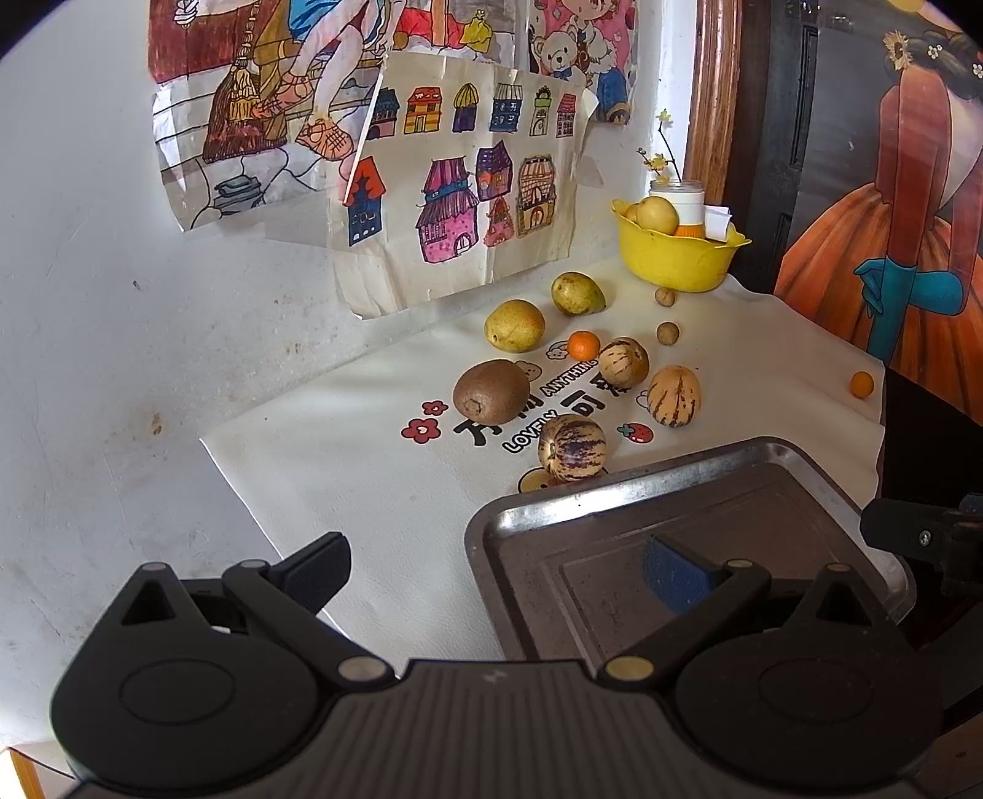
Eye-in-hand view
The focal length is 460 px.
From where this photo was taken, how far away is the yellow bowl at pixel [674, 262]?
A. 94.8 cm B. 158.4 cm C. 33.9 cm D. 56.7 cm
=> D.
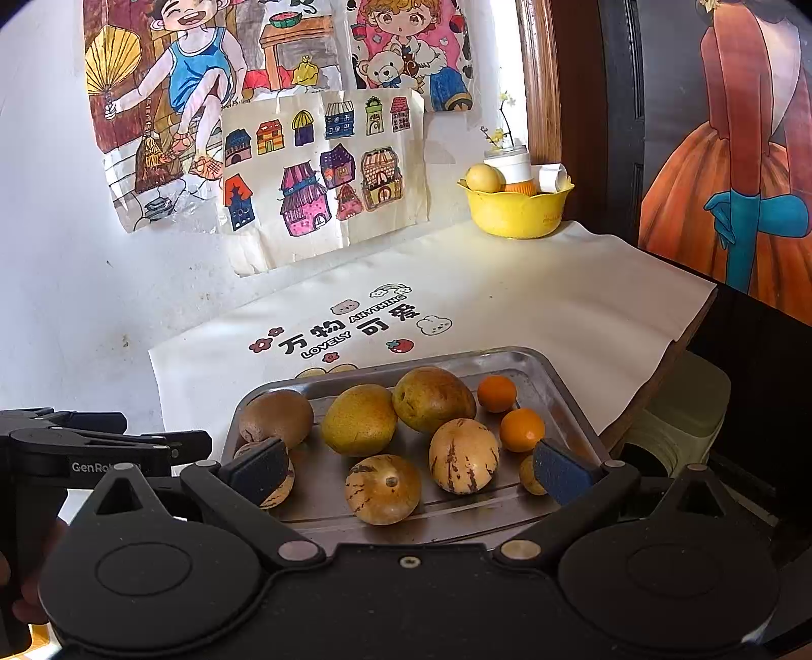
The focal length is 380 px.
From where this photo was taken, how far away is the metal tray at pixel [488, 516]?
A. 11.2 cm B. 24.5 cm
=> B.
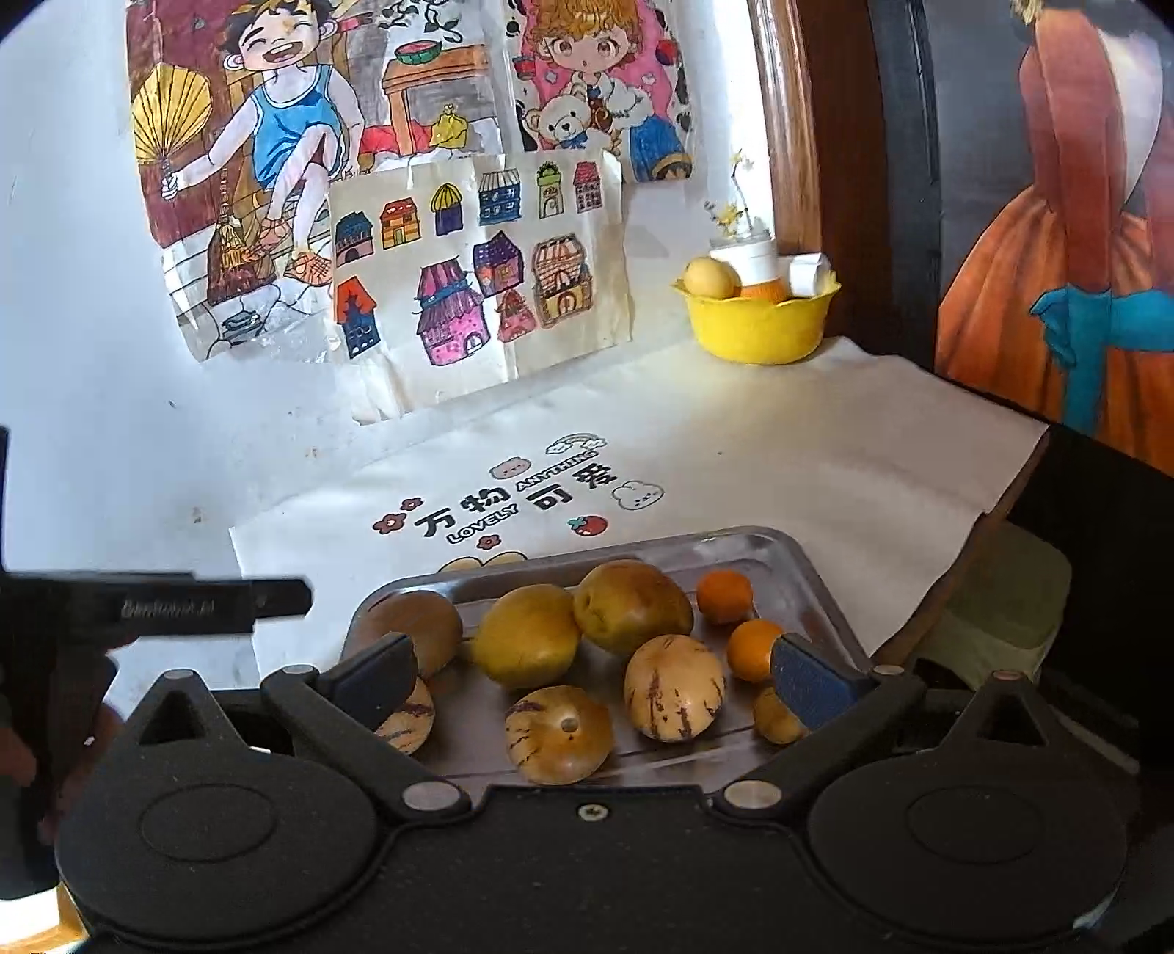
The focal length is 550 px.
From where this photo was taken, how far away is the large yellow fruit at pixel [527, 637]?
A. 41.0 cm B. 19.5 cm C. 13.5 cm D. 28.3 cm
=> D.
